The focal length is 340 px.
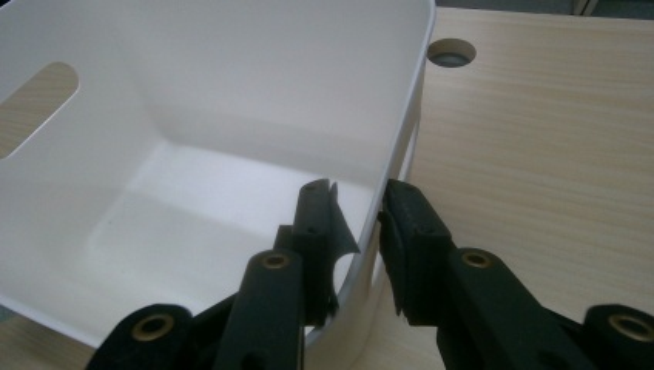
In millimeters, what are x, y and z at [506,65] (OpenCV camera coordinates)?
(176, -117, 323)

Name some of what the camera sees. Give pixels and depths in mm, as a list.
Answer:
- tub (230, 99): 278 mm

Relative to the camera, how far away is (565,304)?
0.206m

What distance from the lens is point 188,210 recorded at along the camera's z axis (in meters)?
0.276

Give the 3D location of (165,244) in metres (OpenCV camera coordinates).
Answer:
(-0.126, 0.046, 0.263)

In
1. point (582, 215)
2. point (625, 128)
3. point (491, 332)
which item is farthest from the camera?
point (625, 128)

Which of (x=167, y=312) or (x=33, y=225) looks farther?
(x=33, y=225)

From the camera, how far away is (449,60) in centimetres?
35.8

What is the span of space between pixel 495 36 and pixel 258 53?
0.842ft

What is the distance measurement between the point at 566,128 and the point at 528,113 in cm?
3.2

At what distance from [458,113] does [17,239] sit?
0.353 m

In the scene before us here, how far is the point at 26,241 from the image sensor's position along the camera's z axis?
0.761 feet

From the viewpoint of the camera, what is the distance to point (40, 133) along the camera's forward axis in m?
0.232

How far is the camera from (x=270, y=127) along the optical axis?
0.923ft

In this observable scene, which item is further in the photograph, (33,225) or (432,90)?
(432,90)

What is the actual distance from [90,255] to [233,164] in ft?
0.437

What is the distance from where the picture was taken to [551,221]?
0.772 ft

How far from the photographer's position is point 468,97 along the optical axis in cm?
30.8
